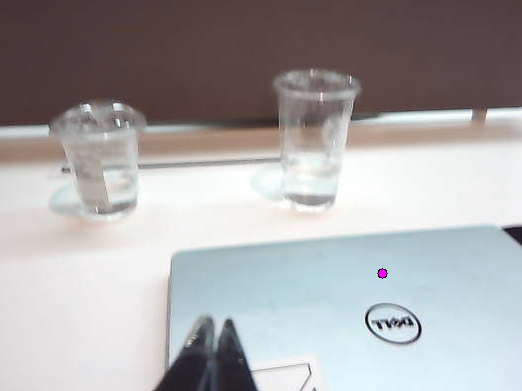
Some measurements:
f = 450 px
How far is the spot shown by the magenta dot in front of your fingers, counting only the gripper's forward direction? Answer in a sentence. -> Projected onto the approach axis, the distance from the fingertips to the spot shown by the magenta dot comes to 226 millimeters.
